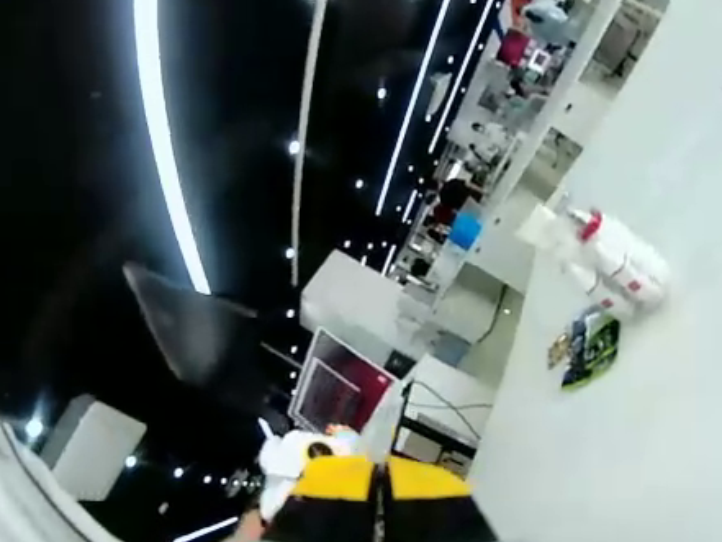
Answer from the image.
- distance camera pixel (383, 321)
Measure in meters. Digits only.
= 4.80
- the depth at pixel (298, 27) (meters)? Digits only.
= 2.35
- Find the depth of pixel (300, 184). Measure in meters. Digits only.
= 3.64
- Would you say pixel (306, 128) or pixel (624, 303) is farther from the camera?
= pixel (306, 128)
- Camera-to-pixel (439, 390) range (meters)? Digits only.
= 2.05
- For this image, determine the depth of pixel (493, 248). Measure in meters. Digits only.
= 2.90
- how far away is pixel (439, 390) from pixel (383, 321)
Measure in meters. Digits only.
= 2.75
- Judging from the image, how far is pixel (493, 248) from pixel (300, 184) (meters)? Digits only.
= 2.11
